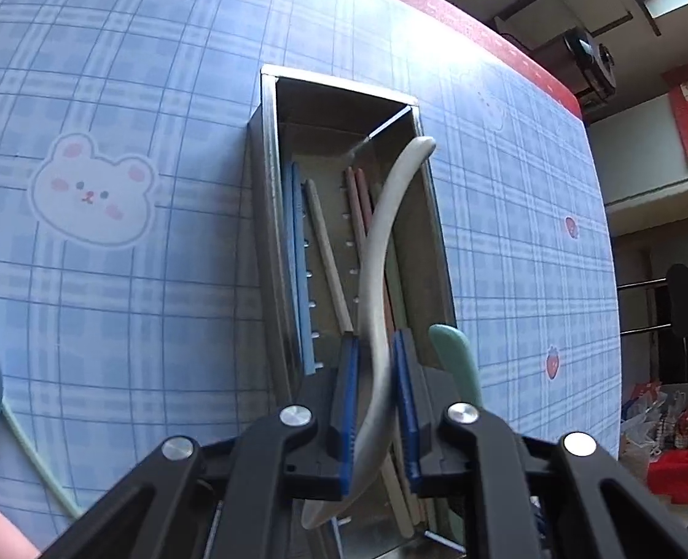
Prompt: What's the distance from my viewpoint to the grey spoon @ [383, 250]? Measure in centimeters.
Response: Estimated at 12.8 cm.

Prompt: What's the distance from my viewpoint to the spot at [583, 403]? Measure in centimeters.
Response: Estimated at 33.7 cm.

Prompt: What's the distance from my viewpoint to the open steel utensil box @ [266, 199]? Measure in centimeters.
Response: Estimated at 15.3 cm.

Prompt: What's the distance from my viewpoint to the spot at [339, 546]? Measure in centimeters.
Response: Estimated at 14.2 cm.

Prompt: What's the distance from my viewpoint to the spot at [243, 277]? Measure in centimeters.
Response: Estimated at 18.2 cm.

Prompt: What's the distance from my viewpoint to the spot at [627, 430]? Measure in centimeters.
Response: Estimated at 166.4 cm.

